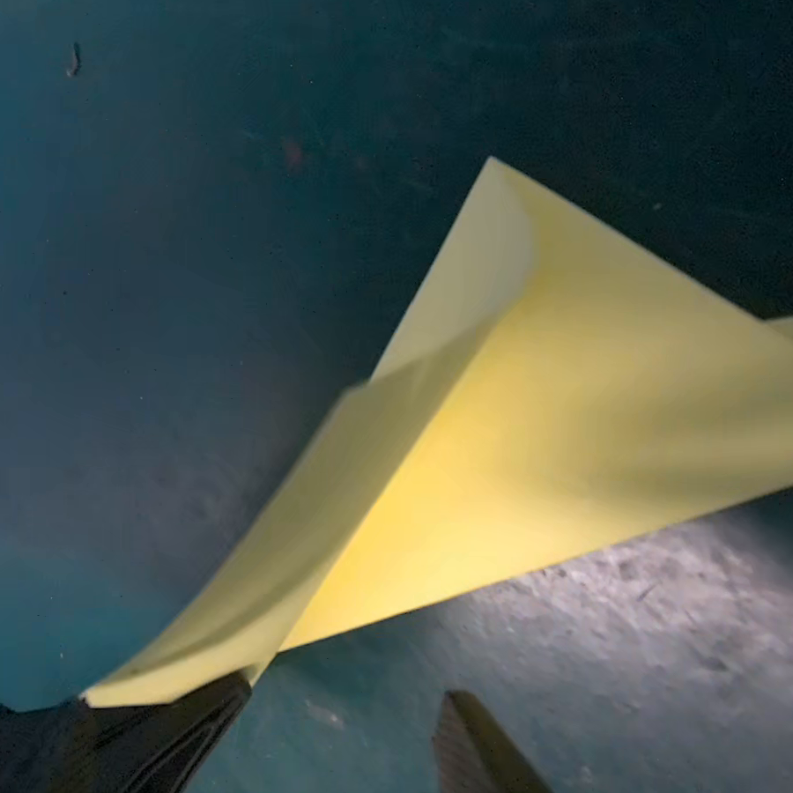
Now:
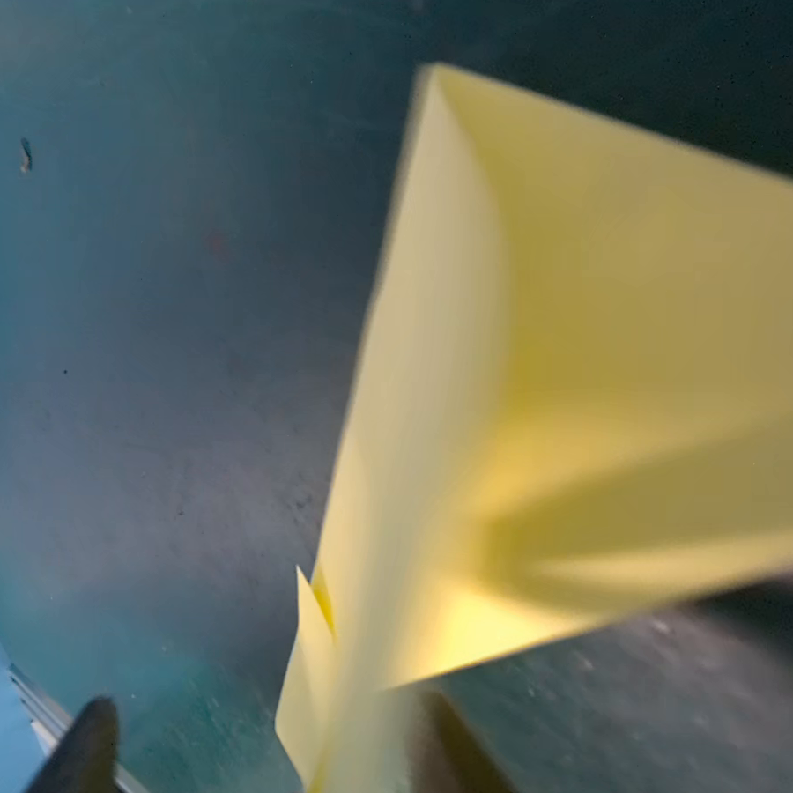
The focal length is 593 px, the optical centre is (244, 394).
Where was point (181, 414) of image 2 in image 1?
[207, 332]
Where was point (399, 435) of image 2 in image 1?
[460, 334]
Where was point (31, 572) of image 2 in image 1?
out of view
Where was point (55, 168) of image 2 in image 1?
[110, 75]
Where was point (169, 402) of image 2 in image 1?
[194, 319]
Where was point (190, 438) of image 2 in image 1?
[211, 357]
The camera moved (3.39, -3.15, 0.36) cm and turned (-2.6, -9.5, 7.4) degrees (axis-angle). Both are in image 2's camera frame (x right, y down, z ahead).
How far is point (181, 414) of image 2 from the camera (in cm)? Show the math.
Same point in image 1: (207, 332)
Lens distortion: small
Corrected for the turn = (207, 332) rotated by (2.6, 9.5, -7.4) degrees = (296, 303)
Disparity in x = 296 - 181 = 115 px
Pixels from centre = 296 - 244 = 52 px
Depth = (focal length · move right - pixels from centre · move ahead) / disparity = (593 · 3.39 - 52 · 0.36) / 115 = (2010.27 - 18.72) / 115 = 1991.55 / 115 = 17.3 cm
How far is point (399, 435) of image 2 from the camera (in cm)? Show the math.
Same point in image 1: (460, 334)
Lens distortion: small
Corrected for the turn = (460, 334) rotated by (2.6, 9.5, -7.4) degrees = (569, 264)
Disparity in y = 264 - 435 = -171 px
Pixels from centre = 264 - 394 = -130 px
Depth = (focal length · move down - pixels from centre · move ahead) / disparity = (593 · (-3.15) - (-130) · 0.36) / (-171) = (-1867.95 - (-46.8)) / (-171) = -1821.15 / (-171) = 10.7 cm
